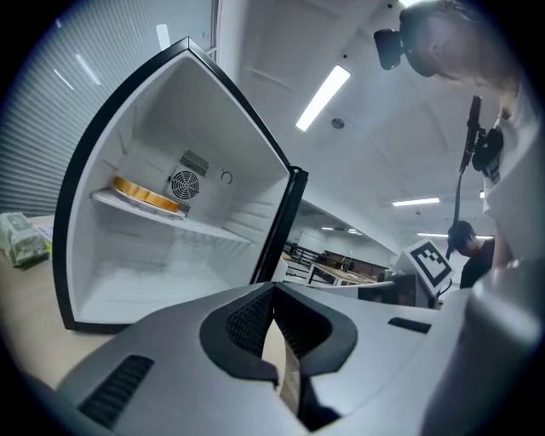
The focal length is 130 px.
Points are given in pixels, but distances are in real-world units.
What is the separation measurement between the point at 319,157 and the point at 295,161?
1.902 ft

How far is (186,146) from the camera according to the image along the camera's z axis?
29.1 cm

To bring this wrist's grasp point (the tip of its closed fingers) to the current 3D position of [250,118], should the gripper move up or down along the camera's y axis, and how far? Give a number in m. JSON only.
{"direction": "up", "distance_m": 0.250}

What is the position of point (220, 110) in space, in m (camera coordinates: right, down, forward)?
(-0.094, -0.208, 0.188)

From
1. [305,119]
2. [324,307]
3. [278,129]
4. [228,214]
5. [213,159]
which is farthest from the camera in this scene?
[278,129]

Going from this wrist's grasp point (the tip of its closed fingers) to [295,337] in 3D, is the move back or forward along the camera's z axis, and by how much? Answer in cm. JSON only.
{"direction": "back", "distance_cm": 3.3}

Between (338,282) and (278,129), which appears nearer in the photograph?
(338,282)

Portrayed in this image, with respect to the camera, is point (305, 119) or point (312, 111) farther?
point (305, 119)

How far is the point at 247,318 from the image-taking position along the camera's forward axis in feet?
0.244

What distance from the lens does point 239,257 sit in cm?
37.1

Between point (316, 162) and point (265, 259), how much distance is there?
3.124 metres

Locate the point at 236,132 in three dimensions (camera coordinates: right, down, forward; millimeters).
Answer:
(-77, -196, 247)

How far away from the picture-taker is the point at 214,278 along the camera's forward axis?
383 millimetres

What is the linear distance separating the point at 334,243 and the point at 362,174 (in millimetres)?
2763

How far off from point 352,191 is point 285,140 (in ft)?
7.333

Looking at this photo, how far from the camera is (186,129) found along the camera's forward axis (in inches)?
10.30

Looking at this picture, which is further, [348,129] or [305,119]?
[348,129]

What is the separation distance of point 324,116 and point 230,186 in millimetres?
2834

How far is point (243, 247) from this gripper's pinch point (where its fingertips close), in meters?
0.279

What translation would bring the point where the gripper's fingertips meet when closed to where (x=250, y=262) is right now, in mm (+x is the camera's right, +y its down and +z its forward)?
(-65, 64, 240)

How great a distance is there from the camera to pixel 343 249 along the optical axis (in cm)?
456.1

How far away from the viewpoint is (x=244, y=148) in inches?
11.80

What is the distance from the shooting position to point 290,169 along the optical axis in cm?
37.4

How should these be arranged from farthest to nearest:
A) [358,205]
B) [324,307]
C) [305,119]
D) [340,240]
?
[340,240], [358,205], [305,119], [324,307]

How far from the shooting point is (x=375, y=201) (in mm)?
3311

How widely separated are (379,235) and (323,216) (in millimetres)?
2189

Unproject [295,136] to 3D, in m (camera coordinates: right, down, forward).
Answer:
(0.549, -1.881, 2.540)
